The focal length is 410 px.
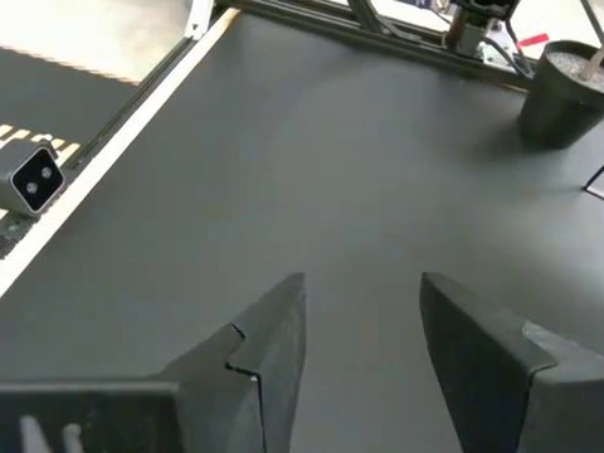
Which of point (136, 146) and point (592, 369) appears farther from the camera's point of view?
point (136, 146)

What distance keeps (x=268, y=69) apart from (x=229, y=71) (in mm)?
51

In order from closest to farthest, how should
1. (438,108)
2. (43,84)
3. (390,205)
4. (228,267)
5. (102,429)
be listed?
(102,429), (228,267), (390,205), (438,108), (43,84)

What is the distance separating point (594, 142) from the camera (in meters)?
0.547

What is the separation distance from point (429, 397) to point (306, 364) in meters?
0.098

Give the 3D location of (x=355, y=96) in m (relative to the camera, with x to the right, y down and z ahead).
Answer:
(0.071, -0.171, 0.540)

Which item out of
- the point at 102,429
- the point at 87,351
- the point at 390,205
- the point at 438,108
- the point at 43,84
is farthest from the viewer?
the point at 43,84

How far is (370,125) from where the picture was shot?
0.509m

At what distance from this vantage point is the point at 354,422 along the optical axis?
29.5cm

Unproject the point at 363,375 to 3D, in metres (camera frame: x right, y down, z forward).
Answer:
(0.048, 0.115, 0.316)

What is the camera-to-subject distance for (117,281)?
343mm

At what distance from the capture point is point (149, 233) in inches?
14.74

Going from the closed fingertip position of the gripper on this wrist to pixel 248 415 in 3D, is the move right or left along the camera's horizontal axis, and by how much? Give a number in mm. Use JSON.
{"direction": "left", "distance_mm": 26}

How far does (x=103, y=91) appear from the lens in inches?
57.66

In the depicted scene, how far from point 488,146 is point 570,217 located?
0.427 ft

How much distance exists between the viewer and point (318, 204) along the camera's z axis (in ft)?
1.374

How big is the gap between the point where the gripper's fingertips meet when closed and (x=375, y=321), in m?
0.249

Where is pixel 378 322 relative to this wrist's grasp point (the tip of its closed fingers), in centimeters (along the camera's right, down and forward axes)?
(4.6, 6.3, 23.8)

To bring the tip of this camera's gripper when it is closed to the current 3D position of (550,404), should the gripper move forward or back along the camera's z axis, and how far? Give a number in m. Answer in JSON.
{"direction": "back", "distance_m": 0.054}

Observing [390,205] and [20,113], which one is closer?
[390,205]

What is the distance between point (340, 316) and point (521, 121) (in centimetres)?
40.3

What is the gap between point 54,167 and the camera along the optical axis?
1.195 ft

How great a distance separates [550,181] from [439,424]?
1.119ft

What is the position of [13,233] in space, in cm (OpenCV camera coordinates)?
(-23.5, 0.6, 35.4)

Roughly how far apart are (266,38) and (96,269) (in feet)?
1.356

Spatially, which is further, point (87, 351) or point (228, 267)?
point (228, 267)

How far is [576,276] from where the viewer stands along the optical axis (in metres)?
0.399
